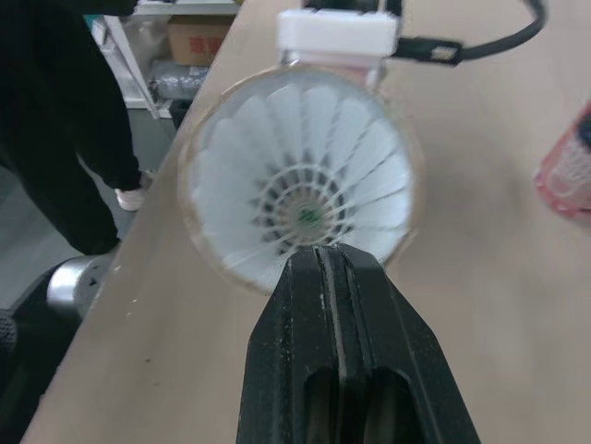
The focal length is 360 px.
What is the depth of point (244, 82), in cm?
11.2
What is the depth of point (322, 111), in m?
0.121
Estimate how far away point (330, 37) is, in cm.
13.8
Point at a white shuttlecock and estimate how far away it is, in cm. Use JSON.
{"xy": [300, 162], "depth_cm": 13.7}
